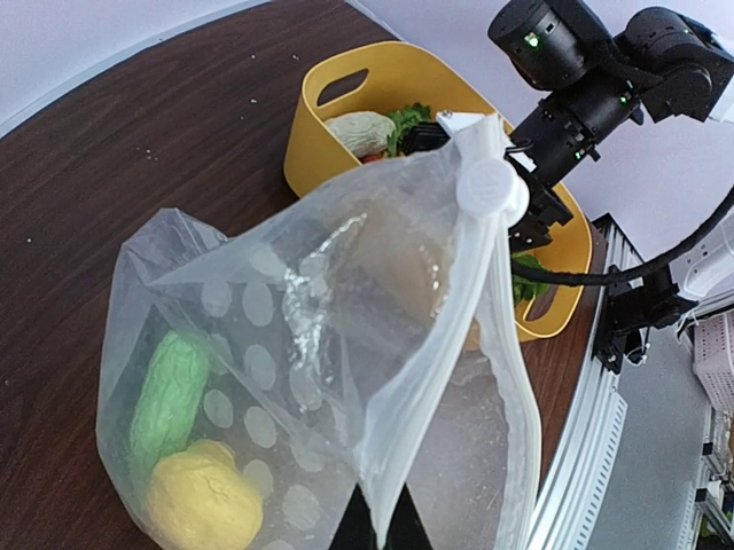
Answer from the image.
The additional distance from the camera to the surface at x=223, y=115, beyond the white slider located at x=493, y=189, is 27.7 centimetres.
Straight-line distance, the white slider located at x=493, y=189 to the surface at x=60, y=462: 33.0 centimetres.
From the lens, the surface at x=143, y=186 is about 30.5 centimetres away.
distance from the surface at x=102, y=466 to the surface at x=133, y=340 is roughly 10.3 centimetres
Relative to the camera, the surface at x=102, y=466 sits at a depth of 21.8 centimetres.
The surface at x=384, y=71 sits 38.5 centimetres from the camera.
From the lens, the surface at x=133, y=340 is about 23.8 centimetres away.
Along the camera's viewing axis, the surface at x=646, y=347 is 55.1 centimetres out.
